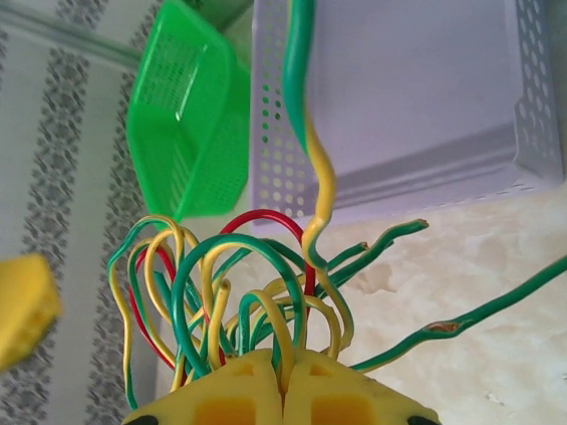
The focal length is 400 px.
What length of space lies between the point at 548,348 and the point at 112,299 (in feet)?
2.372

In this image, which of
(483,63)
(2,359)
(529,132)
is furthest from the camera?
(483,63)

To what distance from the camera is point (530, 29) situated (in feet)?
0.779

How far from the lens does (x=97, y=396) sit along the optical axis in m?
0.716

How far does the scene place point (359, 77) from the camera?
406mm

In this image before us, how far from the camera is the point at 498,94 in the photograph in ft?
0.949

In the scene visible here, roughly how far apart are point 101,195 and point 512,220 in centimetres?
71.9

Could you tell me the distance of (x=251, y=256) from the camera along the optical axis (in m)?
0.526

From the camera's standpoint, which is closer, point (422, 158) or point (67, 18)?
point (422, 158)

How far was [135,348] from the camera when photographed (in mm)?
766

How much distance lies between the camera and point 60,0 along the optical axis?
68.5cm

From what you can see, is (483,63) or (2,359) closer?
(2,359)

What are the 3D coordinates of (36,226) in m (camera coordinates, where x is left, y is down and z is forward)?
(0.441, 0.025, 0.697)

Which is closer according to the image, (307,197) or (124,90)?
(307,197)

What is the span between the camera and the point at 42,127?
72.4 centimetres

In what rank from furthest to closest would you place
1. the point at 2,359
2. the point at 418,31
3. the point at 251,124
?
the point at 251,124
the point at 418,31
the point at 2,359

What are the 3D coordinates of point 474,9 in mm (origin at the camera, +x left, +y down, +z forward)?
(-151, -161, 315)

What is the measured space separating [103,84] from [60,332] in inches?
19.15

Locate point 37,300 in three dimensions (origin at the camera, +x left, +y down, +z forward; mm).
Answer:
(116, 42, 183)

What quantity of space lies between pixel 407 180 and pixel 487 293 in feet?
0.373

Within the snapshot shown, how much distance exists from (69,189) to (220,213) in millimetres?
360

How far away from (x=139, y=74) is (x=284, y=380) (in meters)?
0.758

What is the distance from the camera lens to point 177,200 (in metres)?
0.605
